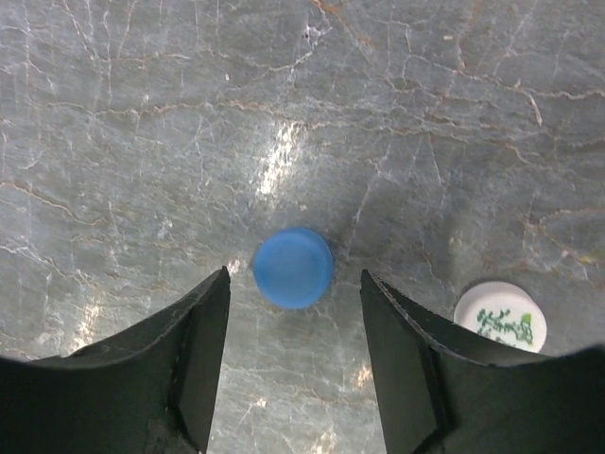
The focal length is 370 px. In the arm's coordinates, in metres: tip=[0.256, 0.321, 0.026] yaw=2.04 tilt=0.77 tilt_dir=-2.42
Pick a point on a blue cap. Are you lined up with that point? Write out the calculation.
Blue cap: pixel (293, 267)
Going straight down, the gripper lands at: (296, 278)
Gap right in the picture ≈ -0.001 m
Gap up in the picture ≈ 0.004 m
Picture right, in the arm's axes = (cos(yaw), sin(yaw)) = (cos(2.04), sin(2.04)) = (-0.452, 0.892)
Picture up, in the arm's axes = (-sin(yaw), cos(yaw)) = (-0.892, -0.452)
Move = gap right × picture right + gap up × picture up = -0.001 × (-0.452, 0.892) + 0.004 × (-0.892, -0.452) = (-0.003, -0.003) m
Goal = tip + move = (0.256, 0.321) + (-0.003, -0.003) = (0.253, 0.318) m
Distance to move = √((-0.003)² + (-0.003)²) = 0.004 m
Lined up (within 0.02 m)? 0.004 < 0.02, so yes
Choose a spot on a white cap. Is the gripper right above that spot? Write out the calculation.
White cap: pixel (499, 318)
Going straight down, the gripper lands at: (296, 278)
Gap right in the picture ≈ 0.076 m
Gap up in the picture ≈ -0.012 m
Picture right, in the arm's axes = (cos(yaw), sin(yaw)) = (cos(2.04), sin(2.04)) = (-0.452, 0.892)
Picture up, in the arm's axes = (-sin(yaw), cos(yaw)) = (-0.892, -0.452)
Move = gap right × picture right + gap up × picture up = 0.076 × (-0.452, 0.892) + (-0.012) × (-0.892, -0.452) = (-0.024, 0.073) m
Goal = tip + move = (0.256, 0.321) + (-0.024, 0.073) = (0.232, 0.394) m
Distance to move = √((-0.024)² + 0.073²) = 0.077 m
Lined up (within 0.02 m)? 0.077 ≥ 0.02, so no
